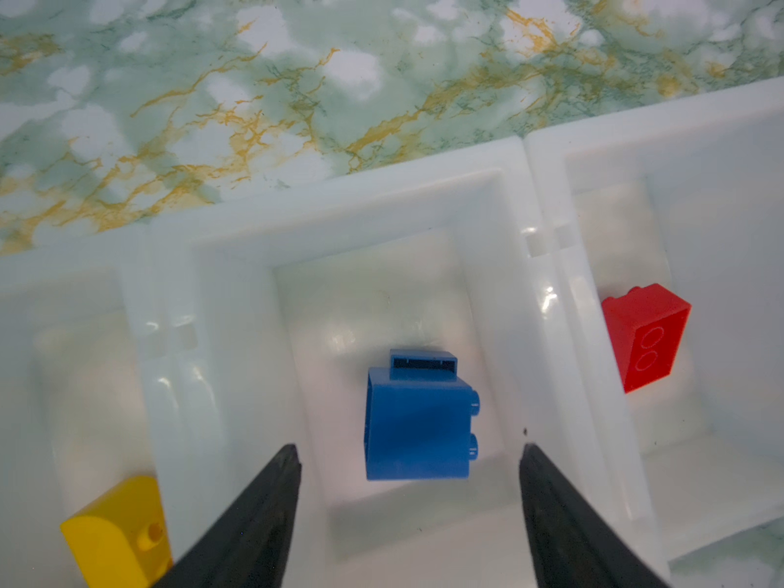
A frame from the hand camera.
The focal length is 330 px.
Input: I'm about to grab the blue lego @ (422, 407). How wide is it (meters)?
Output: 0.039 meters
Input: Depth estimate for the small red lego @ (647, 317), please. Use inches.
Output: 6.2 inches
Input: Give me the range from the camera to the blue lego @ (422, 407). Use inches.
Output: 4.8 inches
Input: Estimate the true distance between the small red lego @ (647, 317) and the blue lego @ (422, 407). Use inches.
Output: 4.6 inches
